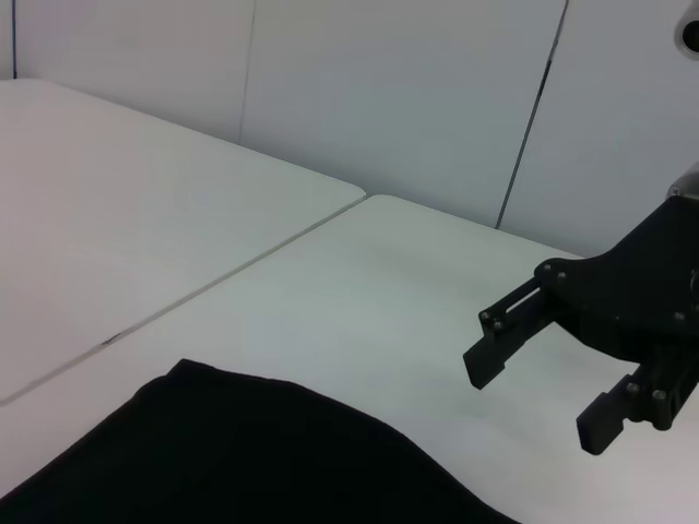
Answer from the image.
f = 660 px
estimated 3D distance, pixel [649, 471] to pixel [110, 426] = 33.9 cm
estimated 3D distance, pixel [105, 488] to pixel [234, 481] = 6.1 cm
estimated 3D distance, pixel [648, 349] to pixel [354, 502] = 16.1 cm
